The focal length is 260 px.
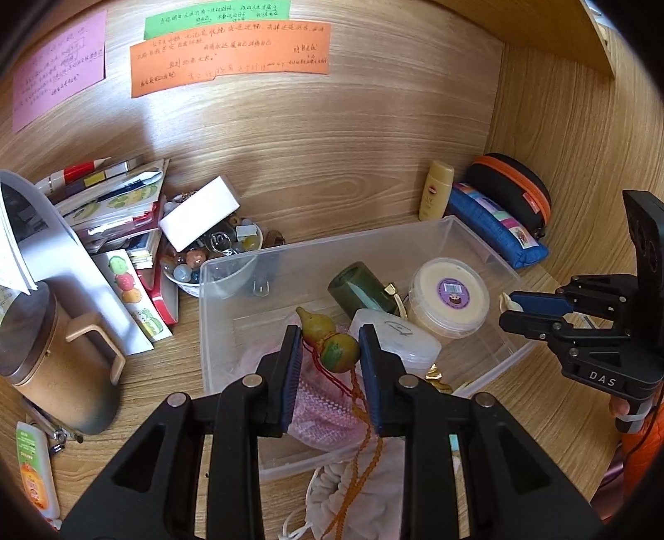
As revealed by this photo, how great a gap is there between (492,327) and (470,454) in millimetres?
232

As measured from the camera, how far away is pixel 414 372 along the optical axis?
14.6cm

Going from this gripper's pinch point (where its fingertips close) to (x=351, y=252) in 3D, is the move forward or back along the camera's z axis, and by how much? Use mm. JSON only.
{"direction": "forward", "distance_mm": 104}

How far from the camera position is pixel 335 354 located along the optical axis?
11.0 cm

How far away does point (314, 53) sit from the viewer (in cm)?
20.0

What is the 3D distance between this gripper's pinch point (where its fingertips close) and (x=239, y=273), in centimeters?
12.0

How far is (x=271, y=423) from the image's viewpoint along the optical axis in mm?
63

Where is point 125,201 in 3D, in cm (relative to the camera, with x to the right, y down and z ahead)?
(-15.6, -5.1, 14.0)

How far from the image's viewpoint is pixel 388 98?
0.875ft

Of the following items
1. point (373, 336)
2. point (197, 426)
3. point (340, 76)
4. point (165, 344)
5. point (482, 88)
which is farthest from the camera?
point (482, 88)

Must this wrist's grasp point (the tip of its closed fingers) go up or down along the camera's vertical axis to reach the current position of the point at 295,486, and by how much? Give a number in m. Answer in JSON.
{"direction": "down", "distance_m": 0.119}

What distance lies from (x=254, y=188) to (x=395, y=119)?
205mm

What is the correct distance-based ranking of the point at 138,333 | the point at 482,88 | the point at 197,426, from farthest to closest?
the point at 482,88 → the point at 138,333 → the point at 197,426

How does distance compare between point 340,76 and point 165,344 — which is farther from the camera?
point 340,76

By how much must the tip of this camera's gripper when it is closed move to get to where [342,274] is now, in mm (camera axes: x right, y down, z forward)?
(8, -30, 88)

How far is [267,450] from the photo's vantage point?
152mm

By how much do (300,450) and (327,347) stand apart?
4.26 inches

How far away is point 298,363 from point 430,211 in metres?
0.341

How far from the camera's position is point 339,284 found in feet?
0.711

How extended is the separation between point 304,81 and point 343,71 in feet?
0.156

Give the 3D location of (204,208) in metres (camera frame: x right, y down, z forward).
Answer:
(-0.111, -0.052, 0.196)

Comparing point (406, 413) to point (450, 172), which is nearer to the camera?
point (406, 413)

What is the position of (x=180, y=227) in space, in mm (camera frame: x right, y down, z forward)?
(-134, -37, 194)

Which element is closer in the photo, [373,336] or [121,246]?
[373,336]

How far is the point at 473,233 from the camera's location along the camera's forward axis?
0.777 ft

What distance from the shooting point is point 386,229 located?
9.18 inches

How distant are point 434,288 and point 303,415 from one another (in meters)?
0.133
